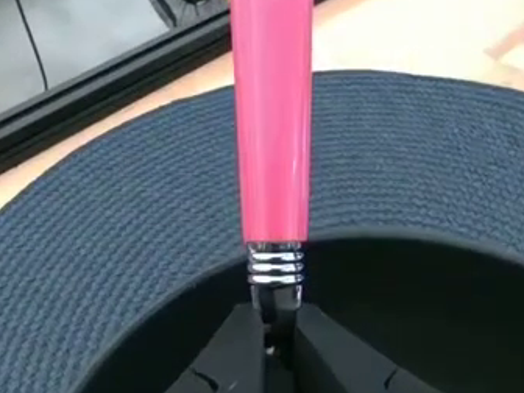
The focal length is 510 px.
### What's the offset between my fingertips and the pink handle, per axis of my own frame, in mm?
left: 2 millimeters; up: 47 millimeters; forward: 0 millimeters

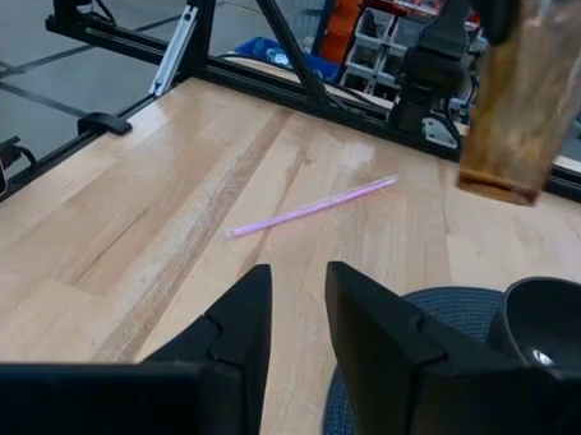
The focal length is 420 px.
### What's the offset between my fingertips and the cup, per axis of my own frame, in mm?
right: 191 millimeters; up: 47 millimeters; forward: 212 millimeters

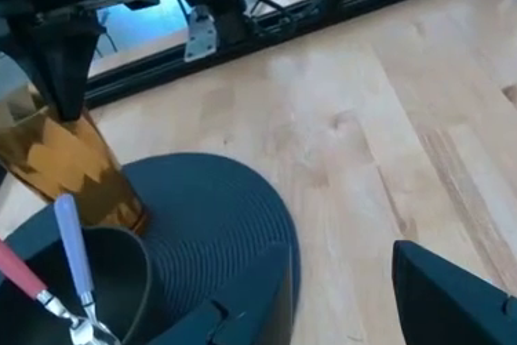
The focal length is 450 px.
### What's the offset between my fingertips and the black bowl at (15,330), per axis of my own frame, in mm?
left: 223 millimeters; down: 166 millimeters; forward: 177 millimeters

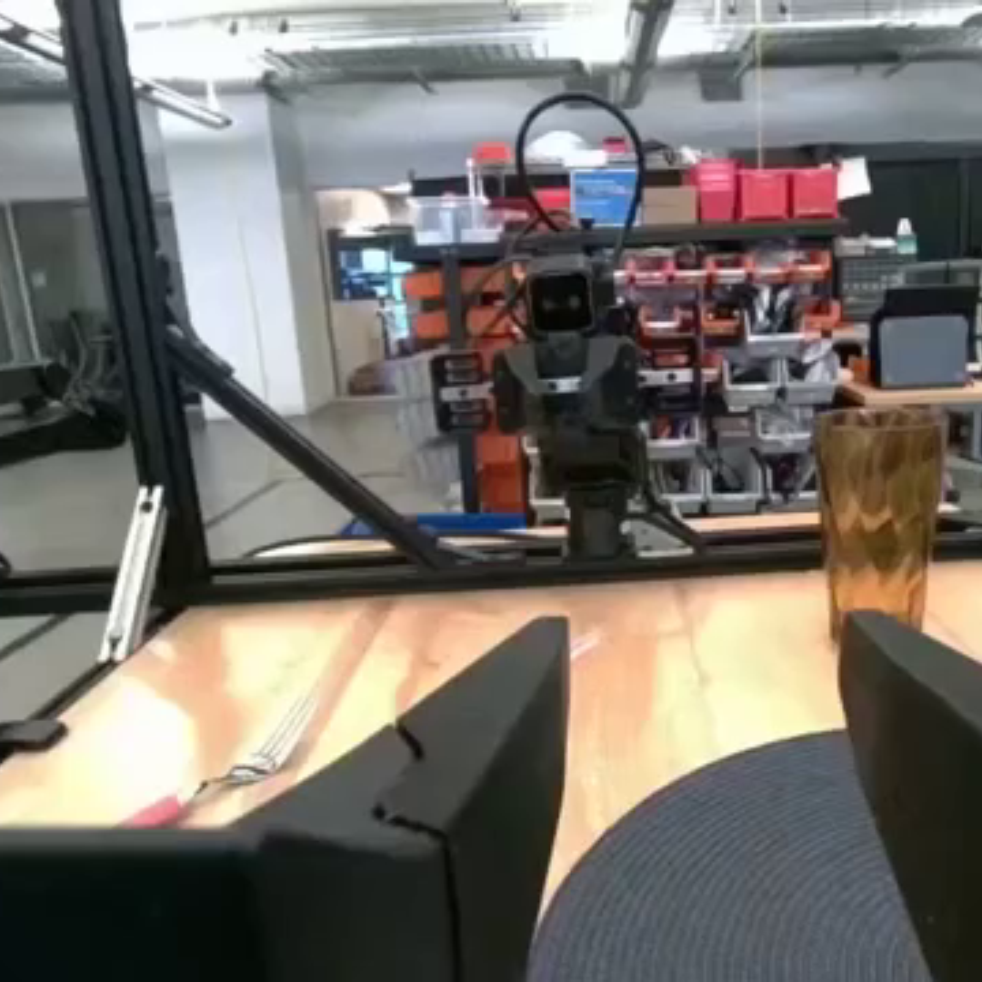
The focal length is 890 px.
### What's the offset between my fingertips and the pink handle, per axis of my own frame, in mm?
left: 242 millimeters; down: 256 millimeters; forward: 275 millimeters

